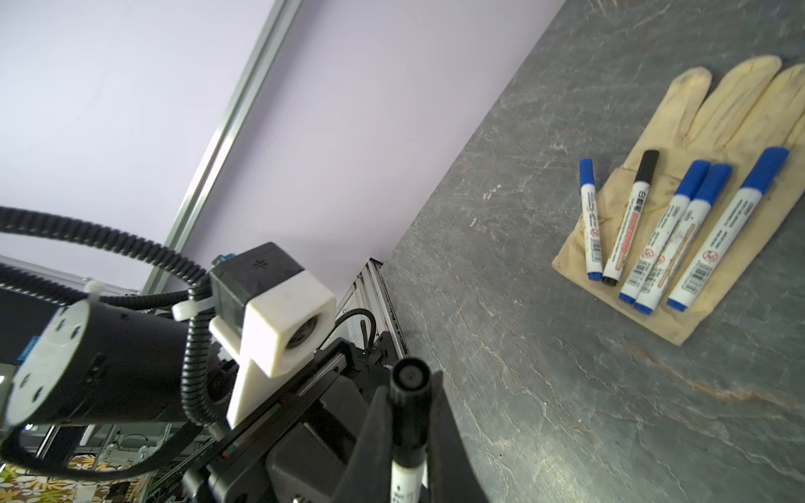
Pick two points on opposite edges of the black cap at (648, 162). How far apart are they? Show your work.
Actual size ≈ 3.3 cm
Edge pixels: (642, 181), (653, 149)
Size in the image = sqrt((653 - 642)^2 + (181 - 149)^2) = 34 px
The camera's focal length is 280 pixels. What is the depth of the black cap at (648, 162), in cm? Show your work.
Depth = focal length * actual size / size in the image = 280 * 3.3 / 34 = 27.2 cm
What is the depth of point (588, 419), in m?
0.262
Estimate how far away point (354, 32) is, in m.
0.493
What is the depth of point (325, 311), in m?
0.123
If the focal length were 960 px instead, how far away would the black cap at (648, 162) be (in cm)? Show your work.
Depth = focal length * actual size / size in the image = 960 * 3.3 / 34 = 93.2 cm
